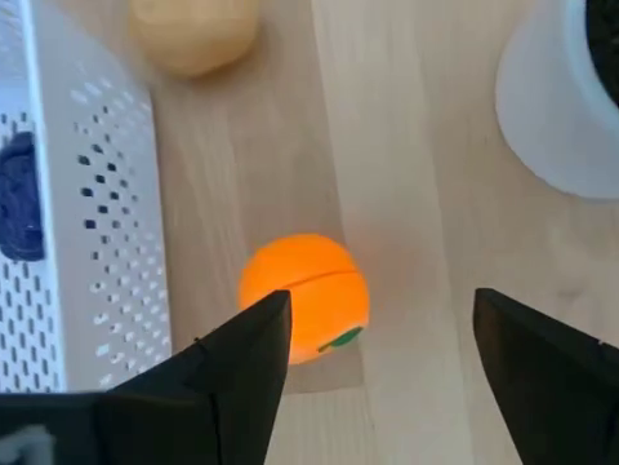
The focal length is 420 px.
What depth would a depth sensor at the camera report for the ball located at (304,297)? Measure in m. Its depth is about 0.157 m.
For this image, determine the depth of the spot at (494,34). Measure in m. I'd estimate 0.185 m.
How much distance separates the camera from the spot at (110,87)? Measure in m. It's about 0.168 m away.
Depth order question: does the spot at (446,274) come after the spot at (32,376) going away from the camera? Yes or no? No.
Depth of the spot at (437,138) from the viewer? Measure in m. I'd estimate 0.190 m.
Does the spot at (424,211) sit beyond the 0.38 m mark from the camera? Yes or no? No.
